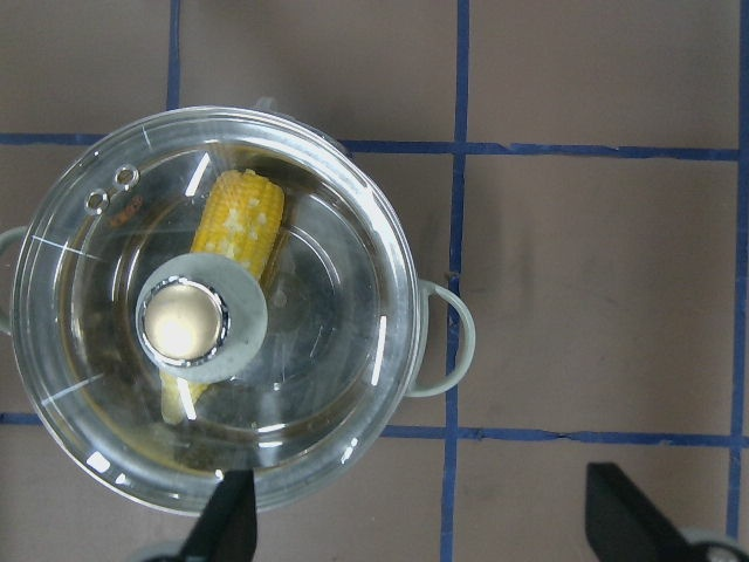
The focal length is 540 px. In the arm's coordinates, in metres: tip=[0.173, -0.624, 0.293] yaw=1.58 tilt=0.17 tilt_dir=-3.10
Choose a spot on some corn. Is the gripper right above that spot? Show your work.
Corn: pixel (240, 221)
Where the gripper would land: (402, 398)
Error right in the image: about -0.101 m
Error up in the image: about 0.112 m
Image right, in the arm's axes = (cos(yaw), sin(yaw)) = (cos(1.58), sin(1.58)) = (-0.009, 1.000)
Image up, in the arm's axes = (-sin(yaw), cos(yaw)) = (-1.000, -0.009)
Move = error right * image right + error up * image up = -0.101 * (-0.009, 1.000) + 0.112 * (-1.000, -0.009) = (-0.111, -0.102) m
Goal = tip + move = (0.173, -0.624) + (-0.111, -0.102) = (0.062, -0.726) m
Length of the move = sqrt((-0.111)^2 + (-0.102)^2) = 0.151 m
Lined up (within 0.02 m)? 0.151 >= 0.02, so no
